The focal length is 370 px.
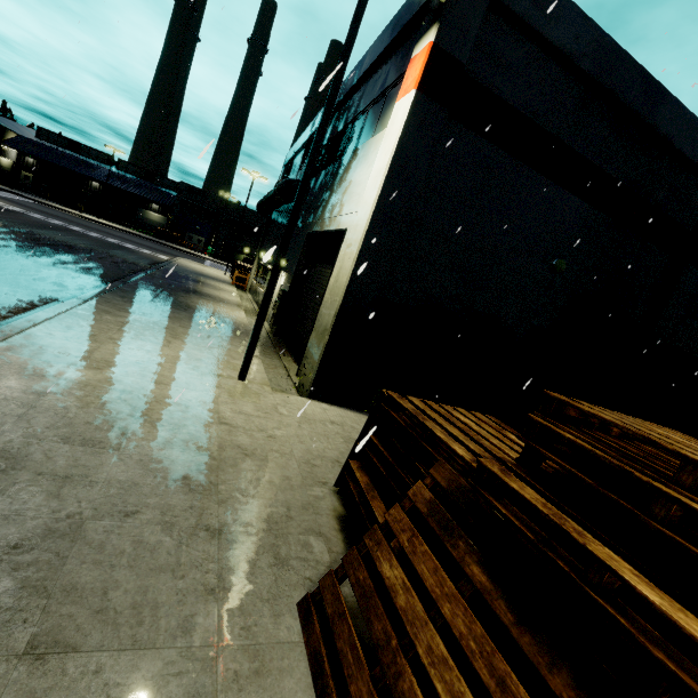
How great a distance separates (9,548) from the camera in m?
2.98

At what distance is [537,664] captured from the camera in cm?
213

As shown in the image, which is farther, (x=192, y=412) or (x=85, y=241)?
(x=85, y=241)

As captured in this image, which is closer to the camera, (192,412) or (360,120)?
(192,412)

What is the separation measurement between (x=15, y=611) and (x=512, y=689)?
10.9 feet

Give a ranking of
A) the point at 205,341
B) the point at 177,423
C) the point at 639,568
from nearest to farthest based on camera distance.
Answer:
the point at 639,568
the point at 177,423
the point at 205,341

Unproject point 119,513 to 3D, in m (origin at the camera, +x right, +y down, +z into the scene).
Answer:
(-2.35, 1.68, 3.72)

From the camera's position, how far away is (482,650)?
2.33 metres

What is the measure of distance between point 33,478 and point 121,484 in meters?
0.81

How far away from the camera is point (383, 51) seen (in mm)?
10984

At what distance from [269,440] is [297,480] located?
44.6 inches

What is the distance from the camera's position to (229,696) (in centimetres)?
257

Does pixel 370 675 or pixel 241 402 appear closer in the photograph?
pixel 370 675

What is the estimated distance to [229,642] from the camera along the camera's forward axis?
9.56ft

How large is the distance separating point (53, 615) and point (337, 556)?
2619mm

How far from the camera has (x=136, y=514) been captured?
3782mm

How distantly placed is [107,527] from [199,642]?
1463 millimetres

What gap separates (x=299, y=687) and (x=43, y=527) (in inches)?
103

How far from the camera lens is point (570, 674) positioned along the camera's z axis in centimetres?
202

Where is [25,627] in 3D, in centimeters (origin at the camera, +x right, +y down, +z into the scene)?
(-224, 192, 251)

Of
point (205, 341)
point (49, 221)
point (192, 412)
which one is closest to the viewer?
point (192, 412)

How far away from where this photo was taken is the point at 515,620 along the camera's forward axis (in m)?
2.33

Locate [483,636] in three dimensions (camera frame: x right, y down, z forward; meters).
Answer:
(0.86, 1.83, 2.37)
